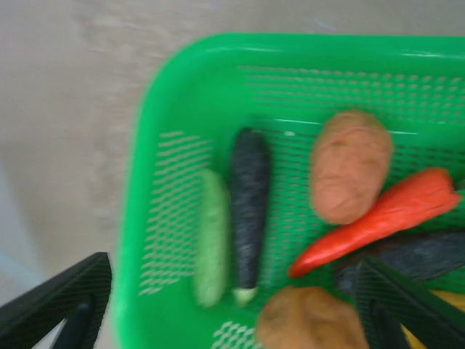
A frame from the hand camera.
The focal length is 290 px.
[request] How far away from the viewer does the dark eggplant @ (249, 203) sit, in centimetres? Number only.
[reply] 24.3
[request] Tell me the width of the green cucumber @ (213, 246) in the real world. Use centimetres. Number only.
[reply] 2.8
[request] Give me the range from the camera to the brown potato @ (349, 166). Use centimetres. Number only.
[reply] 20.2
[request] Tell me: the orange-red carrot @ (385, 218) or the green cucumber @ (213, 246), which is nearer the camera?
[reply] orange-red carrot
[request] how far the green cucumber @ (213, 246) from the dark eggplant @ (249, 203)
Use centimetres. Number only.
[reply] 5.2
